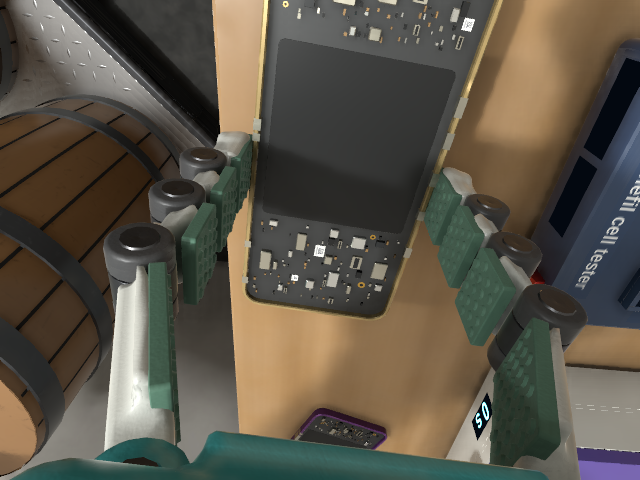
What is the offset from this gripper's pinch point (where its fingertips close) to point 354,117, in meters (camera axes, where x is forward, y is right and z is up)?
(-0.004, 0.004, 0.027)

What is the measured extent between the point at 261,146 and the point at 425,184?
6.6 centimetres

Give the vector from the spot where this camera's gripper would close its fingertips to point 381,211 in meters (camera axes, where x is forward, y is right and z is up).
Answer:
(0.018, 0.017, -0.005)

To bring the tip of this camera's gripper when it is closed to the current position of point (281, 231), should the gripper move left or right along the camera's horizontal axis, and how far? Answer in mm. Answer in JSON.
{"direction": "left", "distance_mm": 25}

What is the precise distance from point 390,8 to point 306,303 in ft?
0.427

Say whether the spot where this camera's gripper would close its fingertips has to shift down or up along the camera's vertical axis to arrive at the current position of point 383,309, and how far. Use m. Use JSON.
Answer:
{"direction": "down", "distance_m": 0.051}

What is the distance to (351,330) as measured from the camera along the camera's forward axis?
29.0cm

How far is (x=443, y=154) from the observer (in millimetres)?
148

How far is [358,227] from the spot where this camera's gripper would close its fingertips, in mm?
27

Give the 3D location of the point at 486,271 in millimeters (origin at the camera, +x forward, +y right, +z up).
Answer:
(108, 45, -9)

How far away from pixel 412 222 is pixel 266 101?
7.6 centimetres

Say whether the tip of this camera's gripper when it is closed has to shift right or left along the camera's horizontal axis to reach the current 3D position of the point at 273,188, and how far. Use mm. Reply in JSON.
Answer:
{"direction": "left", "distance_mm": 27}

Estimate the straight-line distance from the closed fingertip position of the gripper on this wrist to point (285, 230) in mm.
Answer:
37

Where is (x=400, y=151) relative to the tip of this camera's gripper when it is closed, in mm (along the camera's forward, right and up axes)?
(3, 22, 17)

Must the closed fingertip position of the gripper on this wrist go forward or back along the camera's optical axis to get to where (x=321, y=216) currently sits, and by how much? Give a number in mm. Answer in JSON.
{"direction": "forward", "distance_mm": 20}

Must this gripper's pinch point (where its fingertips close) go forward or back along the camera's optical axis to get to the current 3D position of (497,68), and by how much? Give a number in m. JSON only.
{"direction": "forward", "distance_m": 0.039}

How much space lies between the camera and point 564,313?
92 mm

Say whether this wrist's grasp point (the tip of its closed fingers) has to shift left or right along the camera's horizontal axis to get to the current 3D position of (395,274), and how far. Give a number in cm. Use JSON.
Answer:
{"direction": "right", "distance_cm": 2.7}

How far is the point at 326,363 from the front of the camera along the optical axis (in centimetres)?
31.2

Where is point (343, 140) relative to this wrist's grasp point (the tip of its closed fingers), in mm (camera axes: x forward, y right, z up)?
(1, 0, 20)
